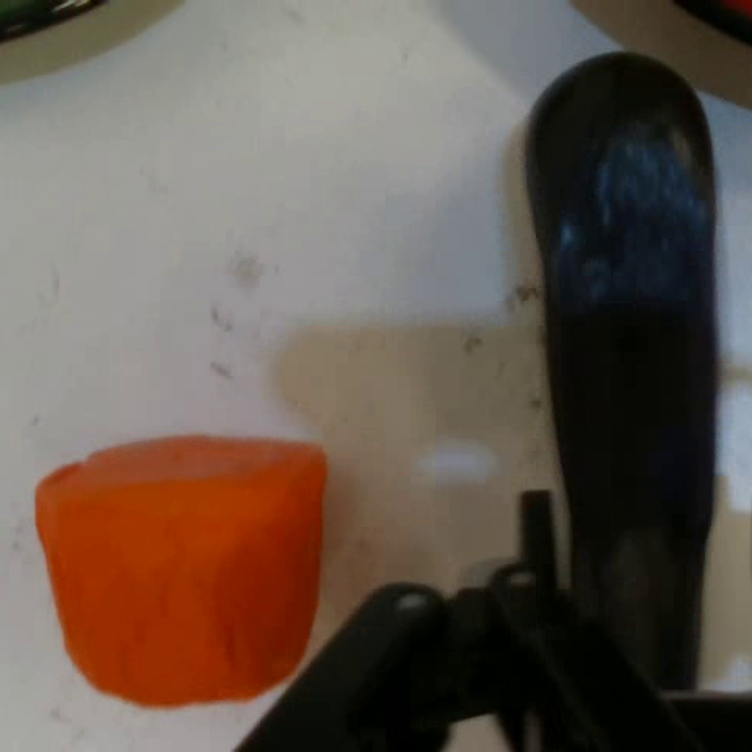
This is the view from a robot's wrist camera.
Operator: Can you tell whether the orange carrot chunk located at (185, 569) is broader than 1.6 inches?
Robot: yes
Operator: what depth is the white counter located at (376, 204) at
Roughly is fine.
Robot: 9 inches
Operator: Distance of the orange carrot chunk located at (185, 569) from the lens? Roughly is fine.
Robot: 8 inches
